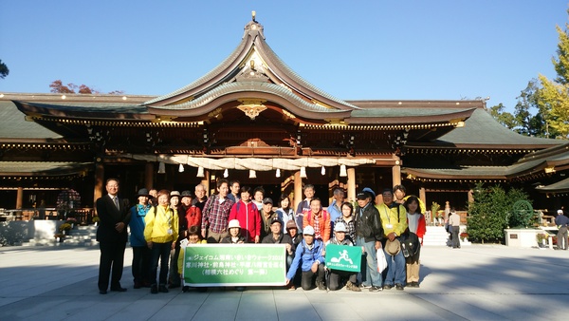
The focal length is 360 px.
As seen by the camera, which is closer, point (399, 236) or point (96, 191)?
point (399, 236)

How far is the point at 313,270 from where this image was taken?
5.94 m

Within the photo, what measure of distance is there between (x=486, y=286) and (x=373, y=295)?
2355 mm

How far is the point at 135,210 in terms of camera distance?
621 centimetres

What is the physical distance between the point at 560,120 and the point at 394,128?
19.5 metres

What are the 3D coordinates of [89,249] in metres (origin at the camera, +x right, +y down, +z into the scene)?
(-6.81, 3.10, 12.68)

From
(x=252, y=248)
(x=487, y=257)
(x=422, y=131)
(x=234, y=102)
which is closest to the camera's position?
(x=252, y=248)

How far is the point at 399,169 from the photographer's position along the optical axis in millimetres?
15789

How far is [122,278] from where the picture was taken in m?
7.08

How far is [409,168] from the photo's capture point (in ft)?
55.8

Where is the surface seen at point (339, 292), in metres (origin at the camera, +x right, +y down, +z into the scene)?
(0.88, 2.13, 5.85)

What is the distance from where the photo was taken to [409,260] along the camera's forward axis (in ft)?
21.0

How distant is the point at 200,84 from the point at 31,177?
830cm

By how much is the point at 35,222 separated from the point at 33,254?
4.29 m

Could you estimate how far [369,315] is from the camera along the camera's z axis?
4.46 metres

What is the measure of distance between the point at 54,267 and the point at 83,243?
6204 millimetres

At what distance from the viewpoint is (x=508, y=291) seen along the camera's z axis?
606 cm

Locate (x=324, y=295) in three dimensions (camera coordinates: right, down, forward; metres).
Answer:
(0.62, 2.09, 5.61)

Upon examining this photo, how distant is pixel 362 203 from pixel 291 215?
1984 millimetres

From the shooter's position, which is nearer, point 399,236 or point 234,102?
point 399,236

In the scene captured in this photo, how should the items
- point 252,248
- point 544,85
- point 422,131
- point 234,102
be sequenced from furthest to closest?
1. point 544,85
2. point 422,131
3. point 234,102
4. point 252,248

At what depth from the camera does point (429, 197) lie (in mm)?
19031

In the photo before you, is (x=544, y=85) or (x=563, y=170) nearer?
(x=563, y=170)
